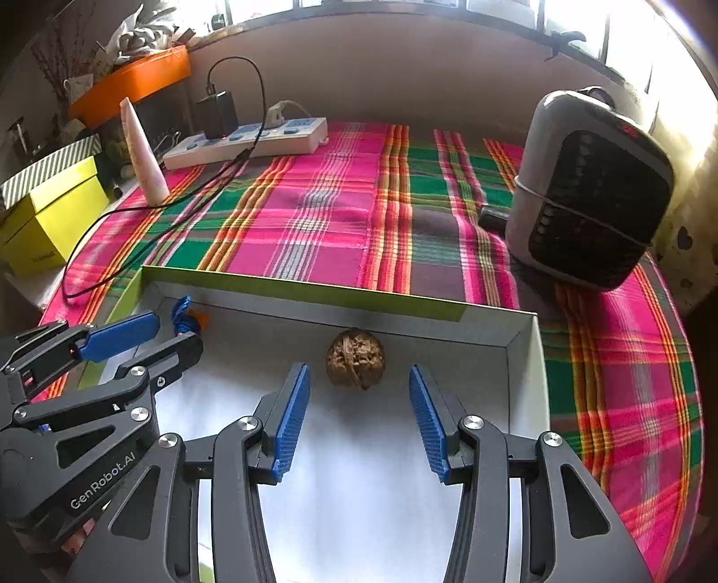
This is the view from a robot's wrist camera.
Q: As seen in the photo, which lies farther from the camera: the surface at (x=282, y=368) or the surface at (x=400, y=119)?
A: the surface at (x=400, y=119)
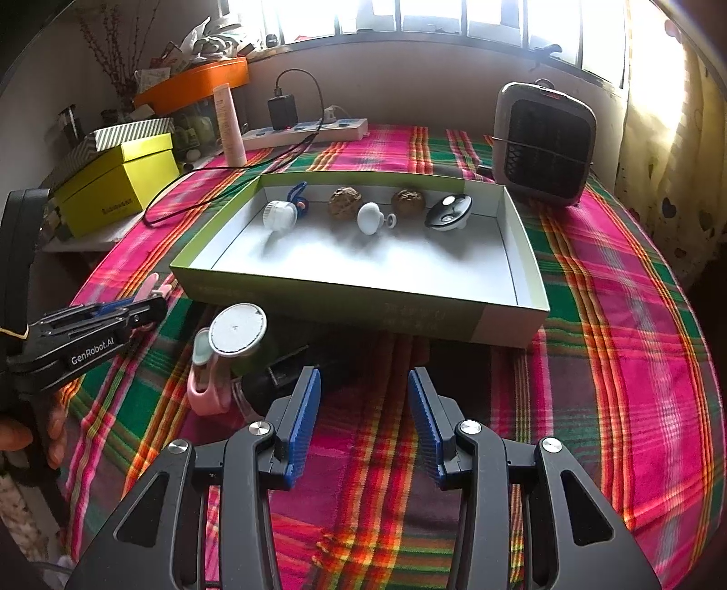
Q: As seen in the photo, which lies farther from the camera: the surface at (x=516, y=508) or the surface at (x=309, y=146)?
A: the surface at (x=309, y=146)
